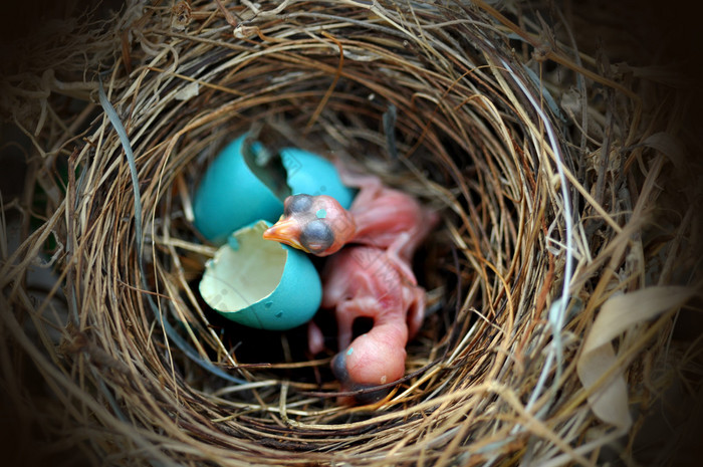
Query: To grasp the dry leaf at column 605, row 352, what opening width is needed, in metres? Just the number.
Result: 0.008
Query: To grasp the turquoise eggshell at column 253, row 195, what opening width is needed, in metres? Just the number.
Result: 0.019
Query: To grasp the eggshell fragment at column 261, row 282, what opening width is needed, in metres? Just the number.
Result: 0.021
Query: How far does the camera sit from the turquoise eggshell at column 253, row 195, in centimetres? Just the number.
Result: 15.2
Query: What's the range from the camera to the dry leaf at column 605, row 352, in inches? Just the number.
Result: 4.8
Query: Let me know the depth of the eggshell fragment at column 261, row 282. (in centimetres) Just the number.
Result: 15.3
